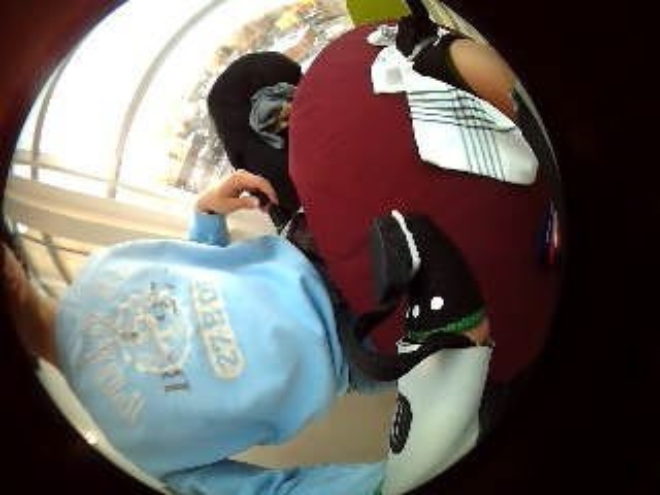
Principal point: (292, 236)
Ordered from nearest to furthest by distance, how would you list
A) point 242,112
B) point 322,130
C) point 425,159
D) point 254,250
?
point 425,159 → point 322,130 → point 254,250 → point 242,112

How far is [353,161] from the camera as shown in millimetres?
172

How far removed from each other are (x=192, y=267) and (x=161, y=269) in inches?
1.96

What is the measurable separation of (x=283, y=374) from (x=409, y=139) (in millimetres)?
294

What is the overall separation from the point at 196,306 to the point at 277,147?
501mm

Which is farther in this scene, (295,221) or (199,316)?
(295,221)

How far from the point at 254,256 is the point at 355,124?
25.9 centimetres

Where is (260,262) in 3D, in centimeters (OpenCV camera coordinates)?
(-5.5, 4.6, 27.2)

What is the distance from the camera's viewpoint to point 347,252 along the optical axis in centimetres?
16.5

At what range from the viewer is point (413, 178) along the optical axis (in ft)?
0.425

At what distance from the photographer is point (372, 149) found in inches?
6.24

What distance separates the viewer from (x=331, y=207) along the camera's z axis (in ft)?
0.603

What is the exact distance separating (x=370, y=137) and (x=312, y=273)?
197 millimetres

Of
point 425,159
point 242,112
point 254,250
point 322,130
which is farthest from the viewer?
point 242,112

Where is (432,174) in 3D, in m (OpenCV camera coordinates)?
(0.137, -0.061, 0.118)

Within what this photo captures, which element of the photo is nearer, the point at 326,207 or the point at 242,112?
the point at 326,207

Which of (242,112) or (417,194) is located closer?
(417,194)

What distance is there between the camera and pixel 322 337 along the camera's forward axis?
0.588ft

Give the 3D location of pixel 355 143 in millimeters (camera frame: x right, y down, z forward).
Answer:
(78, -116, 172)

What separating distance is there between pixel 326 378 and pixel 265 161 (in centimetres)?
58.7

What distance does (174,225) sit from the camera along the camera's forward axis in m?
1.051

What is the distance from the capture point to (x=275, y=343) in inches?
6.30

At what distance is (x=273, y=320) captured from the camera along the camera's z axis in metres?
0.180
